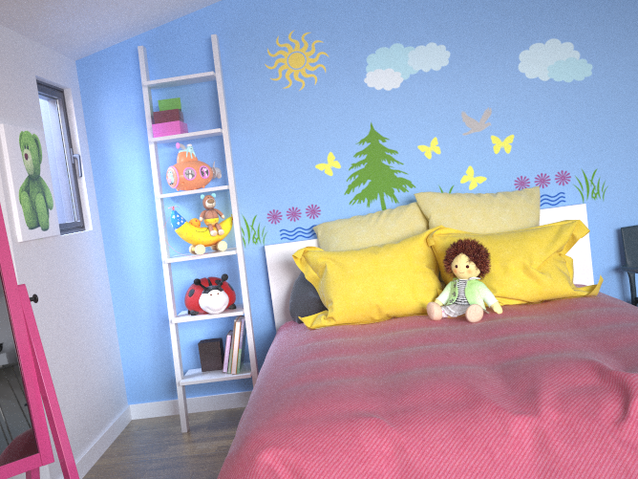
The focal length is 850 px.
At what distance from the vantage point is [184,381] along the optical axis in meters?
3.90

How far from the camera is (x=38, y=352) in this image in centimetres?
248

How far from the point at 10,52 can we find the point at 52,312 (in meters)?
1.04

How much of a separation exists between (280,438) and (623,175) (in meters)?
2.65

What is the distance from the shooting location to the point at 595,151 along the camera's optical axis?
13.7 ft

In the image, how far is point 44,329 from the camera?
324cm

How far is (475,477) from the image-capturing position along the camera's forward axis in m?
2.09

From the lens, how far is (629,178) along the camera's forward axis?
4.19m

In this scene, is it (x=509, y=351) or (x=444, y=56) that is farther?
(x=444, y=56)

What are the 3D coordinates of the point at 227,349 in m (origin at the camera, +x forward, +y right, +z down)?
(3.97, -0.43, 0.52)

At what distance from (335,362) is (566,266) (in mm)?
1304

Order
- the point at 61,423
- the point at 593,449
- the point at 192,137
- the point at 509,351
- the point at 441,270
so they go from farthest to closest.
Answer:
the point at 192,137 > the point at 441,270 > the point at 509,351 > the point at 61,423 > the point at 593,449

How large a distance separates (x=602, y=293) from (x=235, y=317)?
5.69ft

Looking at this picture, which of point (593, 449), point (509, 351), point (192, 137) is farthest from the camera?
point (192, 137)

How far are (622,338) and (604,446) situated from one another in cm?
68

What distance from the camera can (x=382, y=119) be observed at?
13.7ft

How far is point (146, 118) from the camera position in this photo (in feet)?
13.3

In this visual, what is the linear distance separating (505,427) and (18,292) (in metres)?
1.44

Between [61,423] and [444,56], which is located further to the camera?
[444,56]

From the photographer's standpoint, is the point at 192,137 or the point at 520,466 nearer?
the point at 520,466

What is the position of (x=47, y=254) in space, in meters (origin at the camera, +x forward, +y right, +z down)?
(3.39, -1.11, 0.06)

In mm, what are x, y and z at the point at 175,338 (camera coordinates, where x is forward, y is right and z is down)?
(3969, -683, 472)

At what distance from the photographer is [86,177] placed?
4106 millimetres
